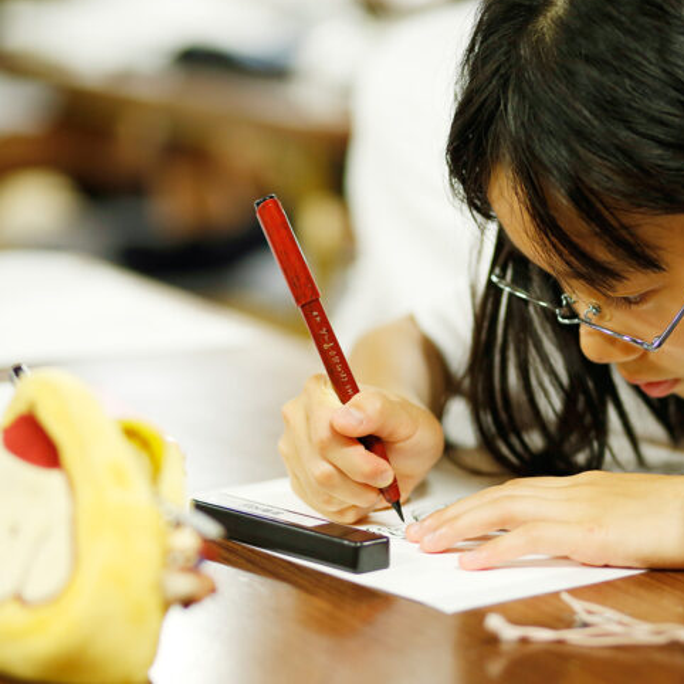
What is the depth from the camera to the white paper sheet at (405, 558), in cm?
100.0
